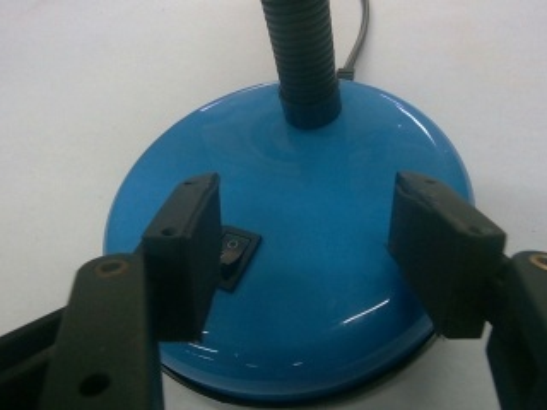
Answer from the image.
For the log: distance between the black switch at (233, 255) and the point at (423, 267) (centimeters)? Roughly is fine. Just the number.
6

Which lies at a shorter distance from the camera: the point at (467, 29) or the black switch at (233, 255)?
black switch at (233, 255)

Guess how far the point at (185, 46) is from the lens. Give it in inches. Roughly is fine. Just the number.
10

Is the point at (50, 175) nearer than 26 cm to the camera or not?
yes

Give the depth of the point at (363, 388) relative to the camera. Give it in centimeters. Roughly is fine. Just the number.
11

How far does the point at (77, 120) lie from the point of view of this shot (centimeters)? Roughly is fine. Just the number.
23

